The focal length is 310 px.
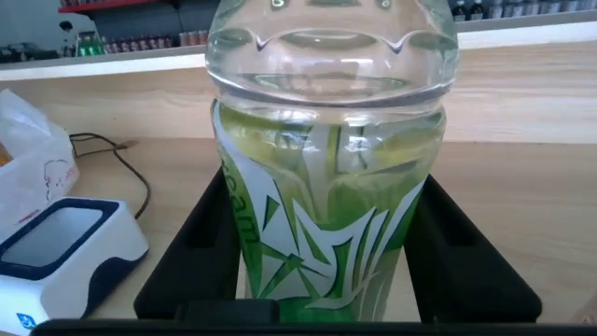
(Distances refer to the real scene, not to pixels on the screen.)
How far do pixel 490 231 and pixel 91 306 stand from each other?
37.2 centimetres

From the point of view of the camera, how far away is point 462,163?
1.356 ft

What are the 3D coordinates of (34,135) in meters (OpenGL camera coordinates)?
(-0.386, 0.049, -0.450)

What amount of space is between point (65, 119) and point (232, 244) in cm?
82.2

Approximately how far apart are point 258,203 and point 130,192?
17.37 inches

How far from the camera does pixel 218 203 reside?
98mm

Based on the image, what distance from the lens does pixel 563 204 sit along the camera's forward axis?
323mm

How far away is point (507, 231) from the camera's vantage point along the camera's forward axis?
0.298 m

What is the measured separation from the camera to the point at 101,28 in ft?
6.949

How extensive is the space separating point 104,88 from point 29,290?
510 millimetres

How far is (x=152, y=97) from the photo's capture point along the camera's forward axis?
0.598m

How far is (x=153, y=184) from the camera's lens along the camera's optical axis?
0.465 m

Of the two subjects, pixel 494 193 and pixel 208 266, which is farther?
pixel 494 193

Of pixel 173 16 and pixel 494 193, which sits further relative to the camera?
pixel 173 16

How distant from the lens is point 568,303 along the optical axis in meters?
0.228

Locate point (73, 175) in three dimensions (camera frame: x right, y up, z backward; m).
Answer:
(-0.338, -0.010, -0.461)

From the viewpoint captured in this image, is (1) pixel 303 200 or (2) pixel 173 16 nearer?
(1) pixel 303 200

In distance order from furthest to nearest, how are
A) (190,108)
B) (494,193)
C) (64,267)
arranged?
1. (190,108)
2. (494,193)
3. (64,267)

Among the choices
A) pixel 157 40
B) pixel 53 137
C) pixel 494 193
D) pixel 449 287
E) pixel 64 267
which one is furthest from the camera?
pixel 157 40

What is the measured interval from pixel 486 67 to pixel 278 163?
42.9 cm

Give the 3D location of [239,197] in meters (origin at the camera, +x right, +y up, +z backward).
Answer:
(-0.016, -0.008, -0.085)

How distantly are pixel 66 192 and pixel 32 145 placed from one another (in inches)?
3.50

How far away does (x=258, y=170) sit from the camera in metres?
0.077
